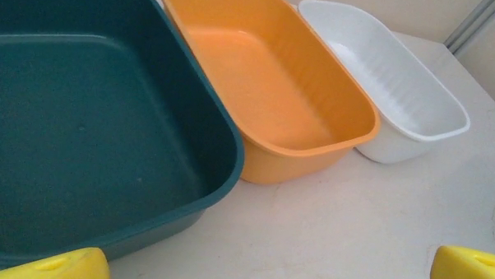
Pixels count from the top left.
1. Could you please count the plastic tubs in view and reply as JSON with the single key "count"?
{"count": 3}
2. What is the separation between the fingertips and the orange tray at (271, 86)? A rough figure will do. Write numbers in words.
Thirty centimetres.
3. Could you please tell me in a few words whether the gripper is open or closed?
The gripper is open.
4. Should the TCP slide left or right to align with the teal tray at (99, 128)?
Left.
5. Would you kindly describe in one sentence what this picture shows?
Three empty plastic tubs, one dark teal, one orange and one white, sit side by side on a pale surface, with yellow gripper tips visible at the bottom corners.
